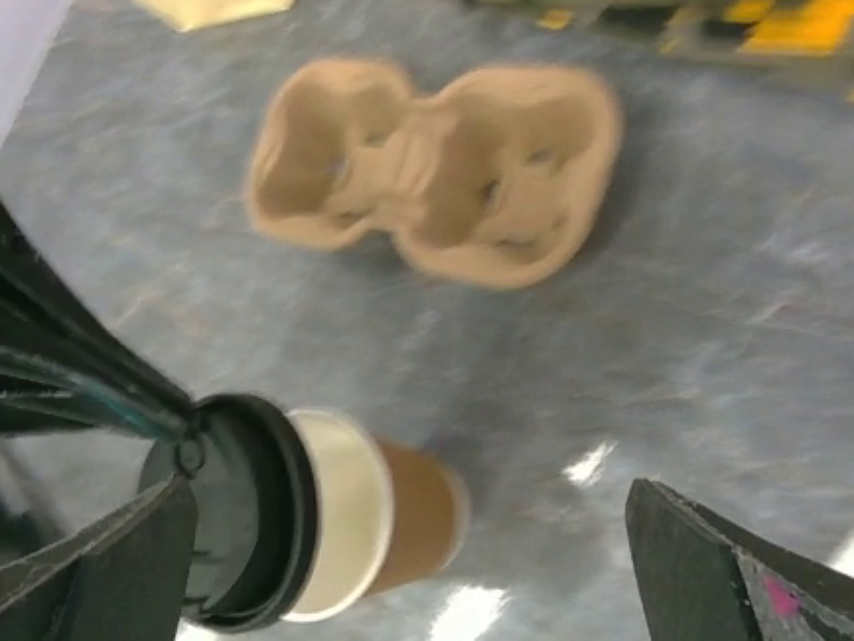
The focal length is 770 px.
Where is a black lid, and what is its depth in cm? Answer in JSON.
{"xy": [251, 482], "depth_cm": 25.8}
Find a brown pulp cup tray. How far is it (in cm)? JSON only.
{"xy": [484, 176], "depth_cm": 40.0}
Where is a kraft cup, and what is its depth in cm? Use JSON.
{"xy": [391, 501], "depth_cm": 30.6}
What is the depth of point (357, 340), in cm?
44.1
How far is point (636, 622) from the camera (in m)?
0.337
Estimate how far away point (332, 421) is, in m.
0.324
